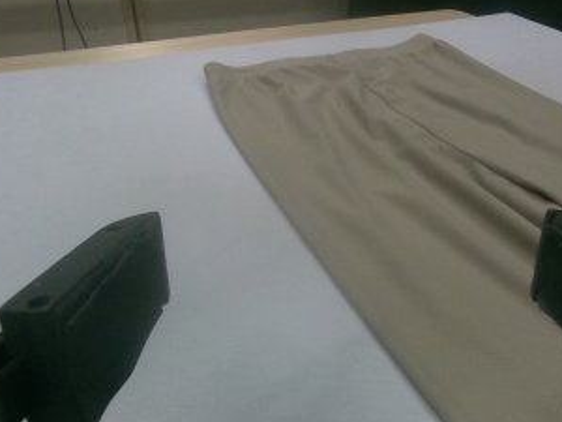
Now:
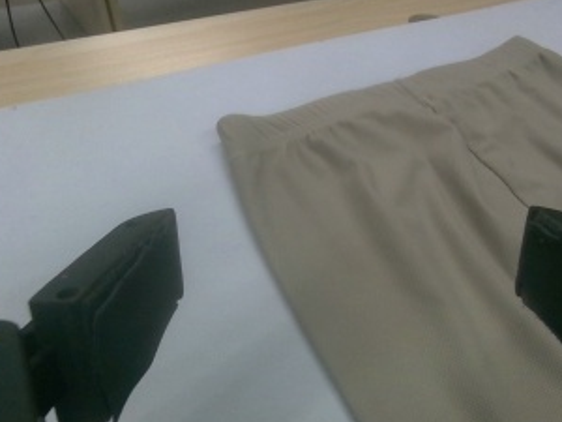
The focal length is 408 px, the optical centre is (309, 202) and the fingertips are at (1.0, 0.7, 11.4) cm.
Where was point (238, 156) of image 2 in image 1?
[213, 81]
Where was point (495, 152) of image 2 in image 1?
[381, 86]
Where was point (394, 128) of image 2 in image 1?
[315, 73]
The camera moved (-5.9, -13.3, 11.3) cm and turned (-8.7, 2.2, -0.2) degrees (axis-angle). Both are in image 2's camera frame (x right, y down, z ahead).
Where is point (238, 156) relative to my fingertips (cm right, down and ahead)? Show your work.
In image 1: (213, 81)
Lens distortion: small
Without the rotation = (213, 81) rotated by (8.7, -2.2, 0.2) degrees = (191, 8)
Parallax in y = 8 − 156 = -148 px
Pixels from centre = 8 − 202 = -194 px
Depth = (focal length × move down − pixels from centre × move ahead) ÷ parallax = (408 × (-13.3) − (-194) × 11.3) ÷ (-148) = (-5426.4 − (-2192.2)) ÷ (-148) = -3234.2 ÷ (-148) = 21.9 cm
Right of the camera = (x − centre x) × depth ÷ focal length = (238 − 309) × 21.9 ÷ 408 = -3.8 cm
Down from the camera = (y − centre y) × depth ÷ focal length = (156 − 202) × 21.9 ÷ 408 = -2.5 cm
From the fingertips = (right, down, depth) − fingertips = (-3.8, -2.5, 21.9) − (1.0, 0.7, 11.4) = (-4.8, -3.2, 10.5) cm
Between the fingers? no
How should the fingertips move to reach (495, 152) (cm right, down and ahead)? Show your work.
In image 1: (381, 86)
Lens distortion: small
Without the rotation = (381, 86) rotated by (8.7, -2.2, 0.2) degrees = (369, 17)
Parallax in y = 17 − 152 = -135 px
Pixels from centre = 17 − 202 = -185 px
Depth = (focal length × move down − pixels from centre × move ahead) ÷ parallax = (408 × (-13.3) − (-185) × 11.3) ÷ (-135) = (-5426.4 − (-2090.5)) ÷ (-135) = -3335.9 ÷ (-135) = 24.7 cm
Right of the camera = (x − centre x) × depth ÷ focal length = (495 − 309) × 24.7 ÷ 408 = 11.3 cm
Down from the camera = (y − centre y) × depth ÷ focal length = (152 − 202) × 24.7 ÷ 408 = -3.0 cm
From the fingertips = (right, down, depth) − fingertips = (11.3, -3.0, 24.7) − (1.0, 0.7, 11.4) = (10.3, -3.7, 13.3) cm
Between the fingers? no
